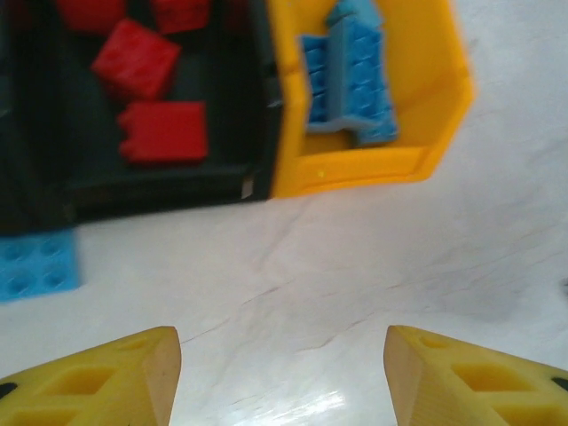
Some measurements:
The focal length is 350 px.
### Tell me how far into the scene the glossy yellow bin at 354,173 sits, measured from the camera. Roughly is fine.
22 cm

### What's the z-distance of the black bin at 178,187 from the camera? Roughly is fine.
18 cm

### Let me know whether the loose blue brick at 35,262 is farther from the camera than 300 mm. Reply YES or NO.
NO

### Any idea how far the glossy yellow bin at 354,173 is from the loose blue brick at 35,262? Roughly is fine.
19 cm

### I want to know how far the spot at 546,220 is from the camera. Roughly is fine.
32 cm

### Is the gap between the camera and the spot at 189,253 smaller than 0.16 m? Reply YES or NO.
NO

